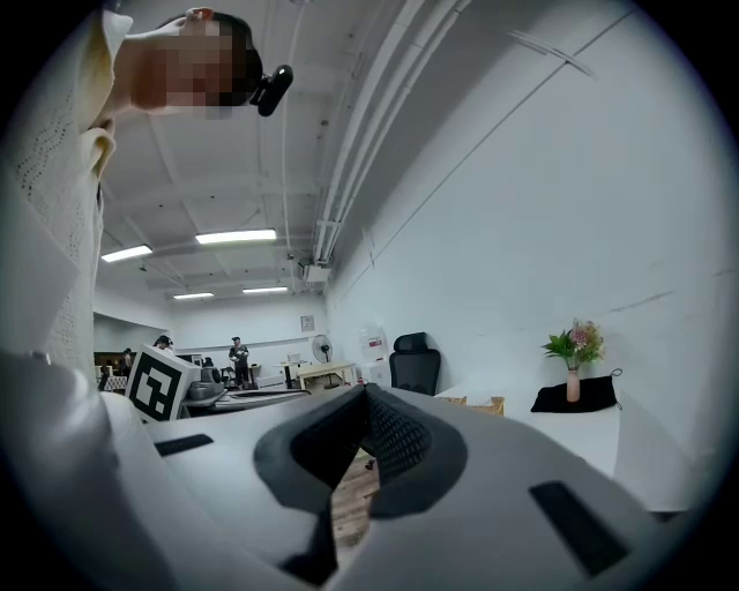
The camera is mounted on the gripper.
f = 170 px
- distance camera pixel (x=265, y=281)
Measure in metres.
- 4.498 metres.
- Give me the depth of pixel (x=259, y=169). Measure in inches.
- 73.4 inches.
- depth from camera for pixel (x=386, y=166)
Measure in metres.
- 1.730 metres.
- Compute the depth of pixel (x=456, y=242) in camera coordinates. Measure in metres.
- 1.047 metres.
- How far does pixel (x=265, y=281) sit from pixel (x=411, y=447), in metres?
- 5.356 metres.
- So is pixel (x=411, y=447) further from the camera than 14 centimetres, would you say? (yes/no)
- No.
